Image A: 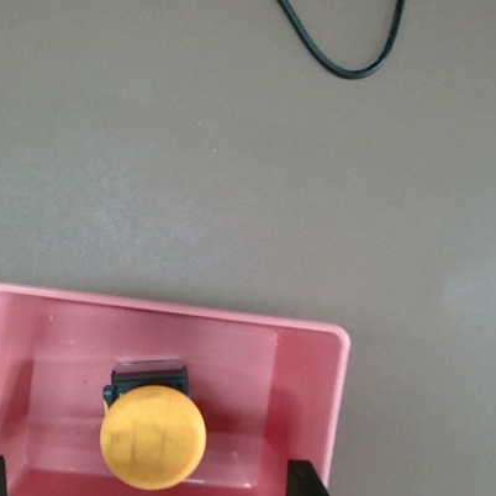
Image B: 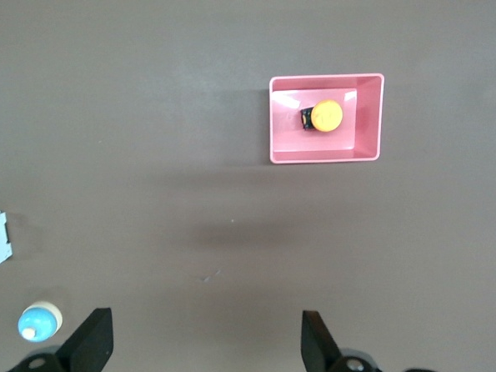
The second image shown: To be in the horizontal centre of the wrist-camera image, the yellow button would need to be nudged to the left.
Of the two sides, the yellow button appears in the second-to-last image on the left.
